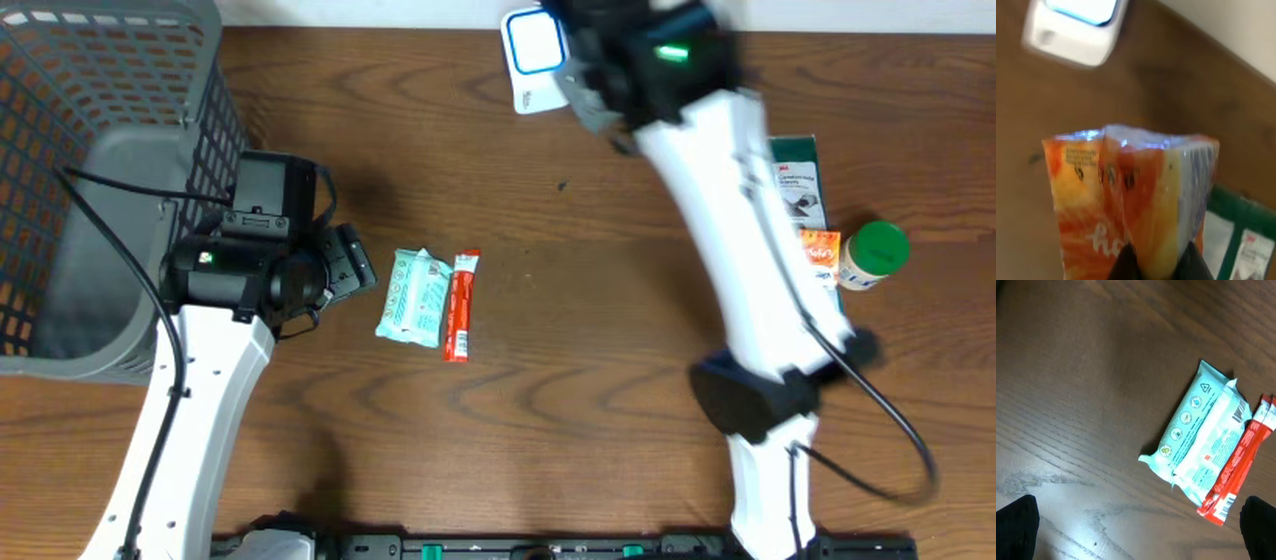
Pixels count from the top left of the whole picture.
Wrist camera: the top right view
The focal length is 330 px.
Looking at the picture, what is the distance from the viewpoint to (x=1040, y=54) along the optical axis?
398mm

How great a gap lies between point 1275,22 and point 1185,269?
0.411 m

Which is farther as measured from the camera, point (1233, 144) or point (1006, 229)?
point (1233, 144)

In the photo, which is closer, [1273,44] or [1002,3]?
[1002,3]

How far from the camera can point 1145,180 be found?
0.079m

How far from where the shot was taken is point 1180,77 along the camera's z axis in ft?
1.520

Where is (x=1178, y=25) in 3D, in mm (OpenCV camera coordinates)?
(61, -162, 473)

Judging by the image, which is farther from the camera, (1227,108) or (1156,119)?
(1227,108)

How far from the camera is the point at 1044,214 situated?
380 mm

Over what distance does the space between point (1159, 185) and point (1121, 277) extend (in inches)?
0.87

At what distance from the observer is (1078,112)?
406 millimetres

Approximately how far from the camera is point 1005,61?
0.384 meters

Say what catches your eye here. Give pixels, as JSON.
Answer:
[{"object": "orange packet", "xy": [1128, 202]}]

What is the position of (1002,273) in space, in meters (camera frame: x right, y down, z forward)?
(-0.142, 0.143, 0.358)

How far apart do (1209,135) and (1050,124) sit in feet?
0.731

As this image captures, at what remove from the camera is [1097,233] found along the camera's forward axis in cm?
10.1

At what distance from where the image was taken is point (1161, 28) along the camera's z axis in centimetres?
46.1

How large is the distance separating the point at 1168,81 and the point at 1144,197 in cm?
39.1
